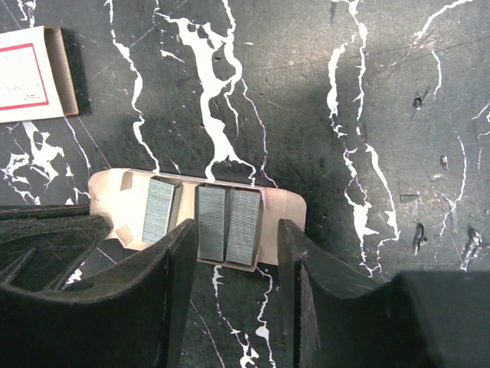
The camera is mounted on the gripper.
end effector lateral offset to the box at (x=1, y=73) (metres; positive means right) = -0.108
forward distance from fingertips along the gripper's pointing direction to the box at (x=1, y=73) (metres) = 0.057
